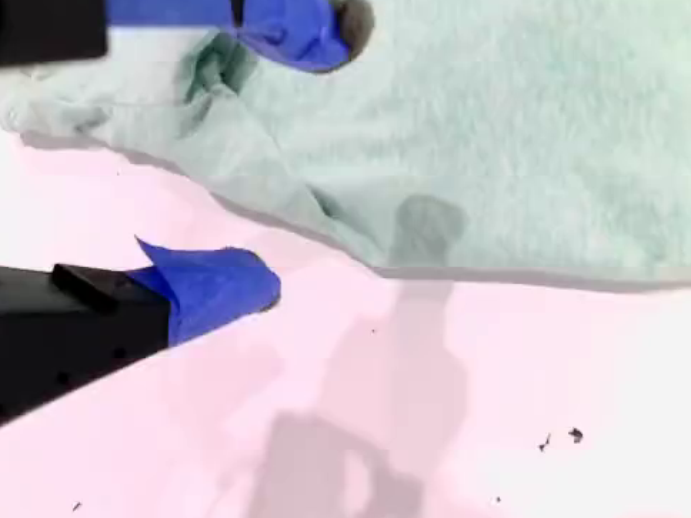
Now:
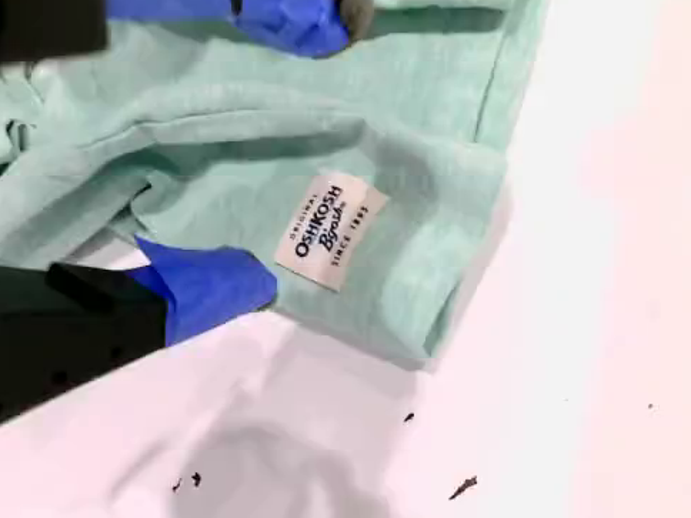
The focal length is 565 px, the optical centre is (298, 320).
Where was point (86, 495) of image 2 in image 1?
[331, 490]
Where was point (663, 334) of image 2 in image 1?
out of view
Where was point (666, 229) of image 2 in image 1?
out of view
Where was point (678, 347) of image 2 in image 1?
out of view
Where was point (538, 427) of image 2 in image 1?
out of view
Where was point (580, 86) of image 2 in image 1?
out of view
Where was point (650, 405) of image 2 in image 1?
out of view
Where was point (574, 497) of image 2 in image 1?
out of view
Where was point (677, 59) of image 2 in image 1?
out of view
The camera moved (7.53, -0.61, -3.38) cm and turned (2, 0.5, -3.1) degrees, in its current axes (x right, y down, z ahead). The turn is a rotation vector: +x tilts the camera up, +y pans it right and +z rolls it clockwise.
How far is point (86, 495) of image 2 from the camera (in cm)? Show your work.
Same point in image 1: (331, 490)
Lens distortion: small
Corrected for the turn = (331, 490) rotated by (-2, -0.5, 3.1) degrees = (317, 513)
Shift in x = 317 - 86 = 231 px
Pixels from centre = 317 - 298 = 19 px
Depth = (focal length * move right - pixels from centre * move ahead) / shift = (565 * 7.53 - 19 * (-3.38)) / 231 = (4254.45 - (-64.22)) / 231 = 4318.67 / 231 = 18.7 cm
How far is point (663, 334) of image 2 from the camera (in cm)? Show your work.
Same point in image 1: out of view, so can't triangulate
Depth by eye ~ 9.4 cm
